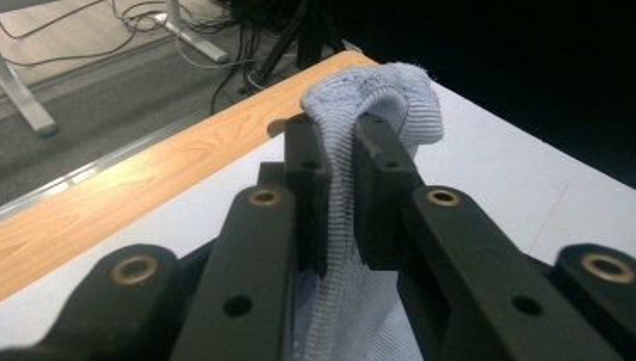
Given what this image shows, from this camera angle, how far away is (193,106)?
1.474m

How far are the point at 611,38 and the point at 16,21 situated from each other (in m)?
2.328

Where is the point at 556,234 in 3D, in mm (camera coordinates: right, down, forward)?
(266, 60, 416)

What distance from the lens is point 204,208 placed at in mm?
372

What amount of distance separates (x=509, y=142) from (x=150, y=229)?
46.5cm

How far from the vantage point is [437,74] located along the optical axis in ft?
4.418

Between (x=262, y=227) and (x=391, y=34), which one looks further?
(x=391, y=34)

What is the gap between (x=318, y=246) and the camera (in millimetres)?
90

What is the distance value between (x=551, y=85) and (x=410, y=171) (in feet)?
4.014

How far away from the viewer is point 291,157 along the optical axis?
9.1 cm

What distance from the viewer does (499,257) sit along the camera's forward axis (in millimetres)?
64

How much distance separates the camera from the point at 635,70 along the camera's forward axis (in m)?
0.937

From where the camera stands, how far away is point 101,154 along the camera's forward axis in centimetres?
124.3

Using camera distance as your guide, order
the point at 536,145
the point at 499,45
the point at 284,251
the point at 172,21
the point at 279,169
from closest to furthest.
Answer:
the point at 284,251 < the point at 279,169 < the point at 536,145 < the point at 499,45 < the point at 172,21

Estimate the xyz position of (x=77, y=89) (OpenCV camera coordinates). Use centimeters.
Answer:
(-96.8, -36.6, 144.4)

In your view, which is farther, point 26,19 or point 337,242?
point 26,19

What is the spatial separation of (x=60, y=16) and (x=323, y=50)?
52.75 inches

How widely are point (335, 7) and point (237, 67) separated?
0.512m

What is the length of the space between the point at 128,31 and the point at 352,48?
1113 millimetres

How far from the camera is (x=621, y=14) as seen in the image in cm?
92.0

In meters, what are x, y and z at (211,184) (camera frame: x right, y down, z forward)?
(-0.115, 0.005, 0.394)

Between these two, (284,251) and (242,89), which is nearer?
(284,251)

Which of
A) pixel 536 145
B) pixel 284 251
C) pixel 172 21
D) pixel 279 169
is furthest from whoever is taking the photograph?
pixel 172 21
